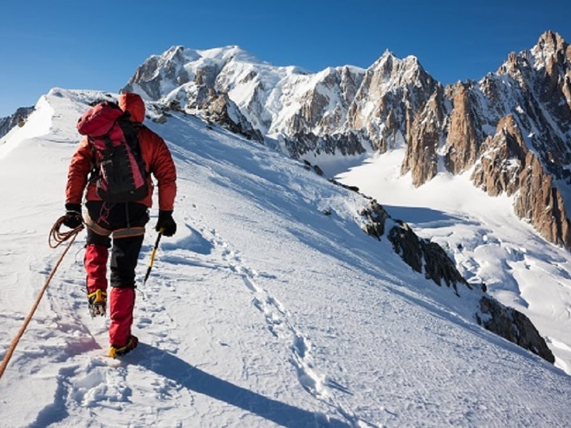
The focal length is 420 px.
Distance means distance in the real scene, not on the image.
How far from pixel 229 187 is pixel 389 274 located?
9.85 m

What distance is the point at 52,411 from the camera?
11.0 feet

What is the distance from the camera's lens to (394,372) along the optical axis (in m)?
5.83

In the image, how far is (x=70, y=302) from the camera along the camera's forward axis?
17.6ft

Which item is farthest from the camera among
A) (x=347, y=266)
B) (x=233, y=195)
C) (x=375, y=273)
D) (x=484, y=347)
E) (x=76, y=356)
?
(x=233, y=195)

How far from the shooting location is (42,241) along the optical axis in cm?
733

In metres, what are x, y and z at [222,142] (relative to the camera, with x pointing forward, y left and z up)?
(39.27, 5.97, 6.68)

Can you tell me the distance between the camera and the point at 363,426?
4314 mm

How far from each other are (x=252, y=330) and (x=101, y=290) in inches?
83.3

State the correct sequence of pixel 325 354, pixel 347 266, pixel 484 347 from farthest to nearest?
pixel 347 266 → pixel 484 347 → pixel 325 354

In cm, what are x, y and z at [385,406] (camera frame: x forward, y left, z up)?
(483, -114, -221)

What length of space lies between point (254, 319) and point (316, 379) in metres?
1.56

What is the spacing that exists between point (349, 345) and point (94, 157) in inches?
173

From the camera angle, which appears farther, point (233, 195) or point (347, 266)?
point (233, 195)

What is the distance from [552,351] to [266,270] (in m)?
52.6

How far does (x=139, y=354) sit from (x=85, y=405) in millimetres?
946

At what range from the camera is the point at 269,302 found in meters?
7.34

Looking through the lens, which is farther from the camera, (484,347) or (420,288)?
(420,288)

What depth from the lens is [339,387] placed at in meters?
4.96

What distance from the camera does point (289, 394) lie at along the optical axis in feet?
14.7

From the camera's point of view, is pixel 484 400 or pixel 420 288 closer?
pixel 484 400

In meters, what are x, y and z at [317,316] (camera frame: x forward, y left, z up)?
(7.19, -0.54, -1.76)

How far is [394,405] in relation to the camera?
4940 mm
